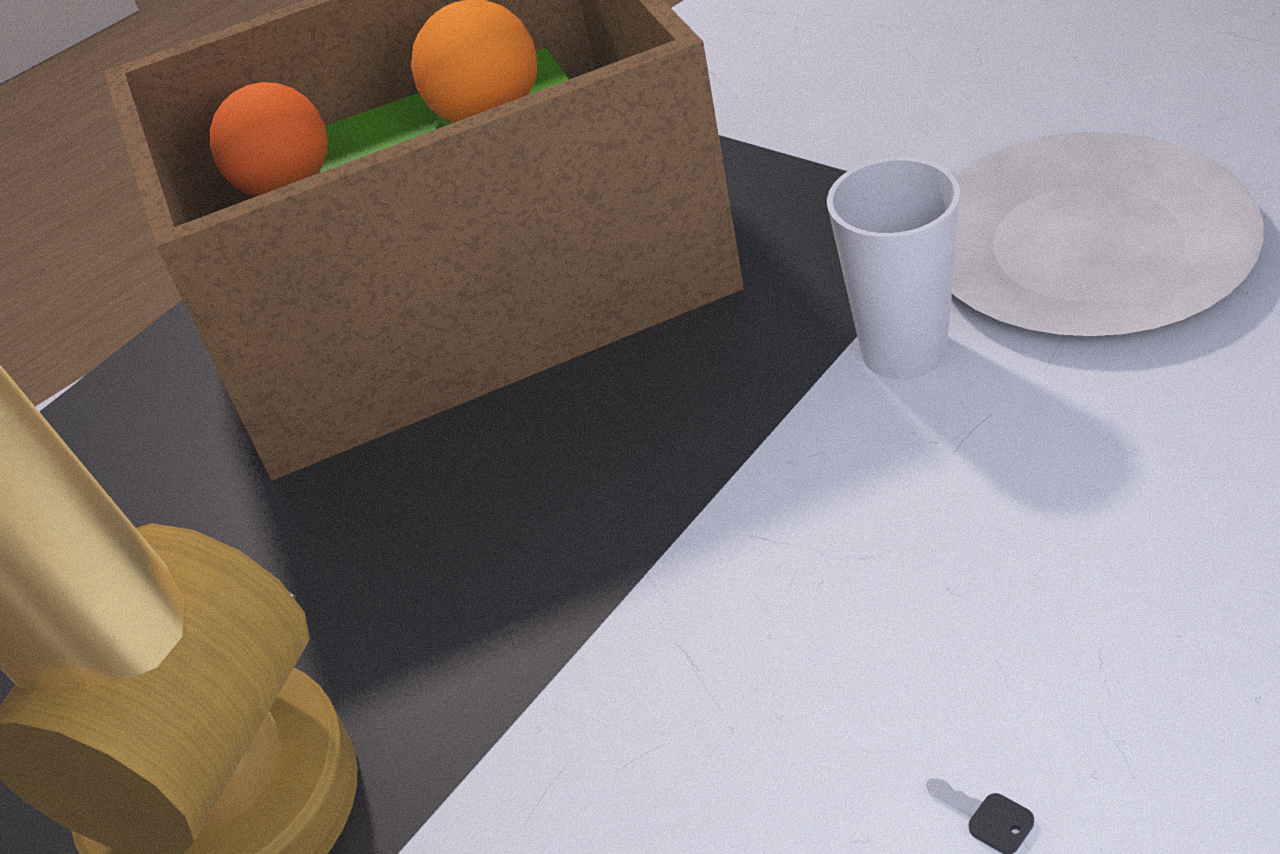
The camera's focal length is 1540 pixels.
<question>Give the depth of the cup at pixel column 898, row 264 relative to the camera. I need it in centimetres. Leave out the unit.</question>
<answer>78.3</answer>
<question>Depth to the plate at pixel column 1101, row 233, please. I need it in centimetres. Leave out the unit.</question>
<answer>90.2</answer>
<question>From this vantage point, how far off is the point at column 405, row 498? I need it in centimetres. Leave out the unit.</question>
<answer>85.1</answer>
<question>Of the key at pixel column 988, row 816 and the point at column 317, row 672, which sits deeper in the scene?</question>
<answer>point at column 317, row 672</answer>
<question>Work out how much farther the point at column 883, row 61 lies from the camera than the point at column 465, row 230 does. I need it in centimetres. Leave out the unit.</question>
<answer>25.3</answer>
